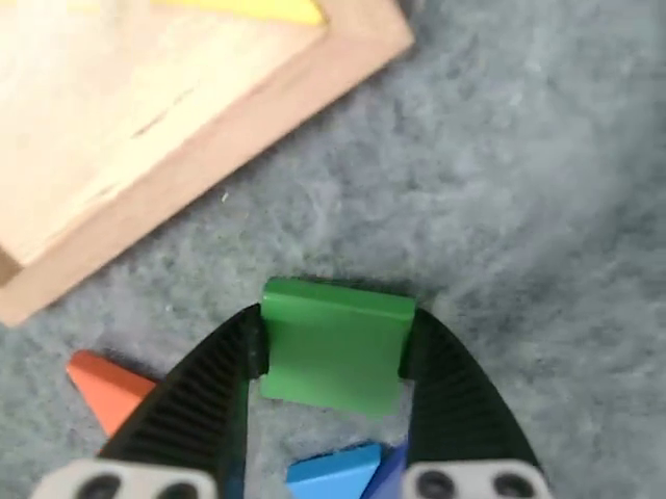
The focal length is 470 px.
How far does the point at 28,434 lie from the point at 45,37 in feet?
0.44

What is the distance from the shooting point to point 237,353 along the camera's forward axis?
10.2 cm

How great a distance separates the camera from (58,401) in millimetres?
150

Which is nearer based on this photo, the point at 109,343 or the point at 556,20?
the point at 556,20

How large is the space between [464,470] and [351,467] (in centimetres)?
7.8

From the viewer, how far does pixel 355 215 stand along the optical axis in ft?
0.35

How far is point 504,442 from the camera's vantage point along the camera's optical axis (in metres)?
0.08

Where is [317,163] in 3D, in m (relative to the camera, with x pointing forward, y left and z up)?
(0.103, 0.006, 0.019)

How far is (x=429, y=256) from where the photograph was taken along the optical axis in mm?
112

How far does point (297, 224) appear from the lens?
0.363ft

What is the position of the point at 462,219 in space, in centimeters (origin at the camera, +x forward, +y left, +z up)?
(10.7, -2.7, 0.7)

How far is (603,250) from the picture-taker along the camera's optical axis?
4.29 inches

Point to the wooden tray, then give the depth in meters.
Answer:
(209,151), 0.094 meters

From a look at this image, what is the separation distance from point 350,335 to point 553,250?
52mm

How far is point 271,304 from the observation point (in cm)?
11.2

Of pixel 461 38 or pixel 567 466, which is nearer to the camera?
pixel 461 38

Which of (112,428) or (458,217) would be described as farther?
(112,428)

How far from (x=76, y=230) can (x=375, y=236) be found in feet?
0.22
